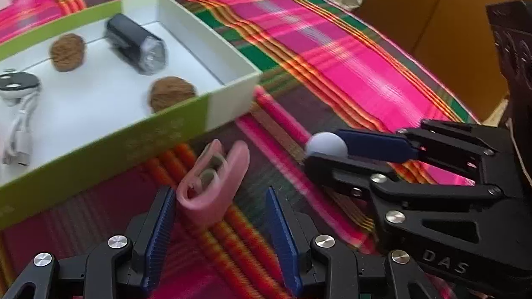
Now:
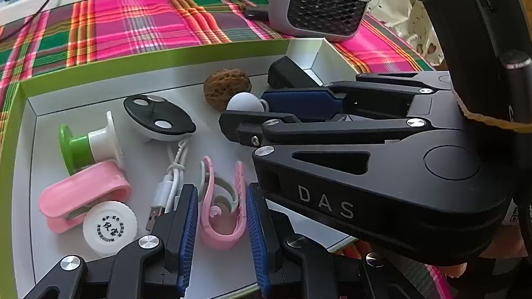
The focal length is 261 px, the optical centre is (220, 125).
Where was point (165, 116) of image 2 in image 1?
[17, 81]
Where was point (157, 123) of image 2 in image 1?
[9, 85]
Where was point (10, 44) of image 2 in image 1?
out of view
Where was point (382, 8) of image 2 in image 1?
out of view
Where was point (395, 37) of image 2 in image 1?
out of view
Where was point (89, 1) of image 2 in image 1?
out of view
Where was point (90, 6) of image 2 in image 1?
out of view
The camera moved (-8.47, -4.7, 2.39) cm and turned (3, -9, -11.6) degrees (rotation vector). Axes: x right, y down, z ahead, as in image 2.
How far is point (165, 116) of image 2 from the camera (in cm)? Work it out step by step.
Same point in image 1: (17, 81)
Lens distortion: too large to triangulate
Depth by eye ≈ 14.9 cm
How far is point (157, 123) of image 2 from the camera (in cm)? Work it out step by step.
Same point in image 1: (9, 85)
Lens distortion: too large to triangulate
Depth by eye ≈ 14.0 cm
